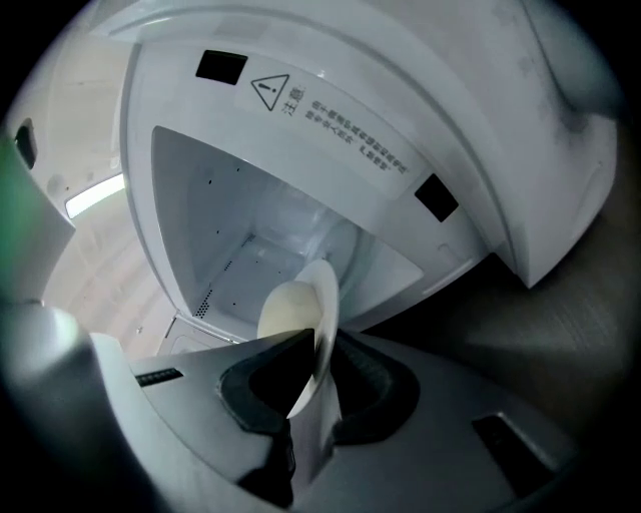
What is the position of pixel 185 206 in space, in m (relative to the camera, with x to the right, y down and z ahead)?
(-0.122, -0.043, 0.104)

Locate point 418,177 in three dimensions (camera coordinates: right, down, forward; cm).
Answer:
(3.7, -3.0, 5.0)

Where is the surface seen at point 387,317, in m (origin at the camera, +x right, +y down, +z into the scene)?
(0.059, 0.058, 0.128)

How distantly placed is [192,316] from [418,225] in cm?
32.9

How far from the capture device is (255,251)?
370 mm

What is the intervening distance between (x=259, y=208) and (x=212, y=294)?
0.222 metres

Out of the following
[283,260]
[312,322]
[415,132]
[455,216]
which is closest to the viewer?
[415,132]

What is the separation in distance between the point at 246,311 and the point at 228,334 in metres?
0.056

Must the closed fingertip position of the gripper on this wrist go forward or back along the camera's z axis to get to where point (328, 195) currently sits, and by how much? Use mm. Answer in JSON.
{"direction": "back", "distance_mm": 46}

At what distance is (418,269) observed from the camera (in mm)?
90

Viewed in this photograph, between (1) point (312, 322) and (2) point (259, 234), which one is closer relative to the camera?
(1) point (312, 322)

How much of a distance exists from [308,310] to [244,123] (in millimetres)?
112

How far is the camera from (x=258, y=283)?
325mm

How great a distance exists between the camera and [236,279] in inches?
11.76

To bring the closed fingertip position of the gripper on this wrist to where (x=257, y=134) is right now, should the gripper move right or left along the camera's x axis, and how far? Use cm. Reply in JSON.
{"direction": "left", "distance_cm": 1.8}

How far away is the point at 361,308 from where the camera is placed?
131 mm

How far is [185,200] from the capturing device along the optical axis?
101 millimetres

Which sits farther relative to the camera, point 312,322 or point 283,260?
point 283,260

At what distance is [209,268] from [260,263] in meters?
0.136

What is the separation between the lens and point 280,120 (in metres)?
0.042

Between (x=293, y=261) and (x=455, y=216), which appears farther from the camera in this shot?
(x=293, y=261)

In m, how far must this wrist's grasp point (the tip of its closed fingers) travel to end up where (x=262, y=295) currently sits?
0.242

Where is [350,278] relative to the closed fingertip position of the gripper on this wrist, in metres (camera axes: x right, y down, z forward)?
(0.036, -0.028, 0.053)

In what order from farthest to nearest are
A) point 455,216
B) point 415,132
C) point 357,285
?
point 357,285
point 455,216
point 415,132

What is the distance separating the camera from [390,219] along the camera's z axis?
0.213 feet

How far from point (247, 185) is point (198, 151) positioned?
0.178 metres

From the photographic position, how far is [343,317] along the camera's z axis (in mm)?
148
